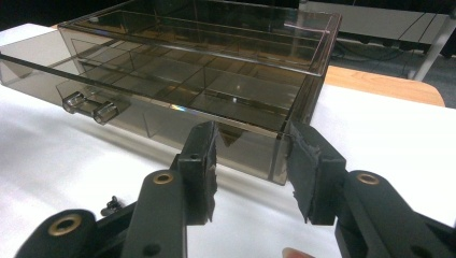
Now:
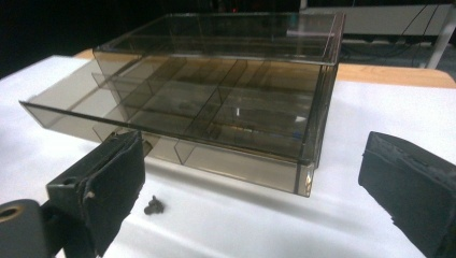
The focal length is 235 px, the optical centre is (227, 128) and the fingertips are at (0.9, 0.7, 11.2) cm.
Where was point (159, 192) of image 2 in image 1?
[122, 190]
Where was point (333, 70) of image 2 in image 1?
[320, 79]
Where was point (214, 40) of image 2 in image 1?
[209, 25]
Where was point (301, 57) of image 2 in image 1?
[291, 63]
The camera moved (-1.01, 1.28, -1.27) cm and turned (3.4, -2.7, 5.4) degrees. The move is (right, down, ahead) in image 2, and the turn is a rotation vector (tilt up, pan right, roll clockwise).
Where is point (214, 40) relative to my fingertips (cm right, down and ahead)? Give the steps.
Same point in image 1: (209, 25)
Lens distortion: small
With the camera's turn undone = (209, 25) rotated by (-3.4, 2.7, -5.4) degrees = (212, 43)
Disparity in y = 43 - 40 = 3 px, too small to triangulate
Depth by eye ≈ 30.9 cm
Right of the camera = (x - centre x) · depth / focal length = (214 - 227) · 30.9 / 235 = -1.7 cm
Down from the camera = (y - centre y) · depth / focal length = (40 - 128) · 30.9 / 235 = -11.6 cm
From the fingertips = (right, down, depth) - fingertips = (-1.7, -11.6, 30.9) - (0.9, 0.7, 11.2) = (-2.6, -12.3, 19.7) cm
Is that point where the fingertips would close? no
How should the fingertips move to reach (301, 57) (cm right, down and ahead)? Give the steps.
Same point in image 1: (291, 63)
Lens distortion: small
With the camera's turn undone = (291, 63) rotated by (-3.4, 2.7, -5.4) degrees = (296, 71)
Disparity in y = 71 - 57 = 14 px
Pixels from centre = 71 - 128 = -57 px
Depth = (focal length · move down - pixels from centre · move ahead) / disparity = (235 · 1.28 - (-57) · (-1.27)) / 14 = (300.8 - 72.39) / 14 = 228.41 / 14 = 16.3 cm
Right of the camera = (x - centre x) · depth / focal length = (301 - 227) · 16.3 / 235 = 5.1 cm
Down from the camera = (y - centre y) · depth / focal length = (57 - 128) · 16.3 / 235 = -4.9 cm
From the fingertips = (right, down, depth) - fingertips = (5.1, -4.9, 16.3) - (0.9, 0.7, 11.2) = (4.2, -5.6, 5.1) cm
Is that point where the fingertips would close? no
